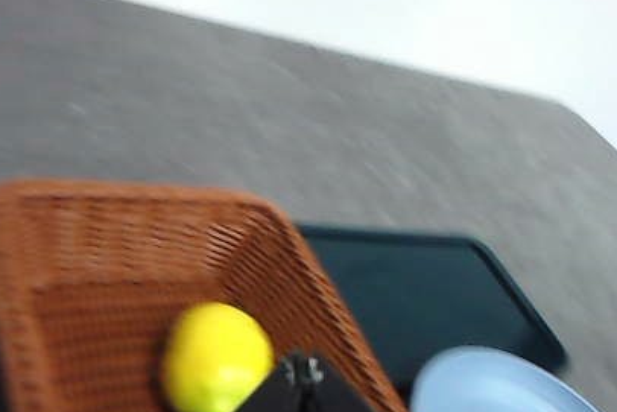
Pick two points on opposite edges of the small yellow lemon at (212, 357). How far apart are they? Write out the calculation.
Real span ≈ 6.2 cm
Edges: (169, 405), (250, 316)
Apparent span = √((250 − 169)² + (405 − 316)²) = 120 px
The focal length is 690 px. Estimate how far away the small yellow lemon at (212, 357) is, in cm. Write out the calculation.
Depth = focal length × real span ÷ apparent span = 690 × 6.2 ÷ 120 = 35.6 cm
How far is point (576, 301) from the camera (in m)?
0.692
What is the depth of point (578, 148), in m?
1.054
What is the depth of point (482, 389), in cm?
50.8
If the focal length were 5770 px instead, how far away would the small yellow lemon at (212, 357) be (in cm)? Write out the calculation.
Depth = focal length × real span ÷ apparent span = 5770 × 6.2 ÷ 120 = 298.1 cm
